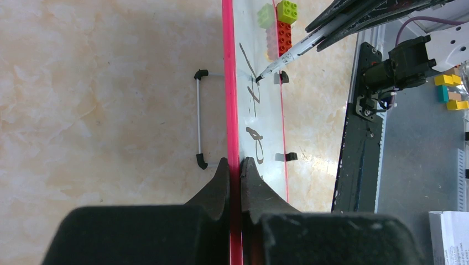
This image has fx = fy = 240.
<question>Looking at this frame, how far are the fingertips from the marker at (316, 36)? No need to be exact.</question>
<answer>approx. 113 millimetres</answer>
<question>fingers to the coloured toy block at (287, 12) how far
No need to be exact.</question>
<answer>approx. 365 millimetres</answer>
